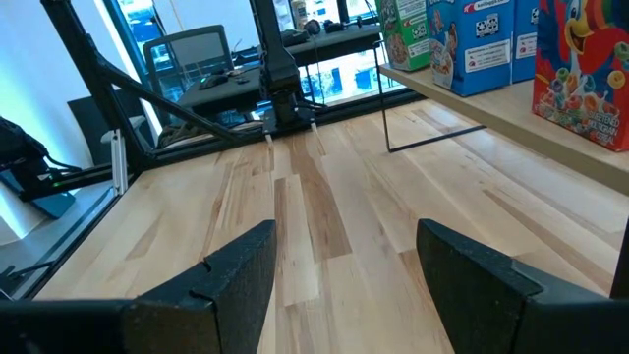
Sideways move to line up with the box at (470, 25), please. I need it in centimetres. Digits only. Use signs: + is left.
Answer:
-10
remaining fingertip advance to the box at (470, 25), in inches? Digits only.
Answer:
7
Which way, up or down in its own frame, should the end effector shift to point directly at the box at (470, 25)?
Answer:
up
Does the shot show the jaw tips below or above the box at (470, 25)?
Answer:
below
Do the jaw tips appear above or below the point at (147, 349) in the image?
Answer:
above
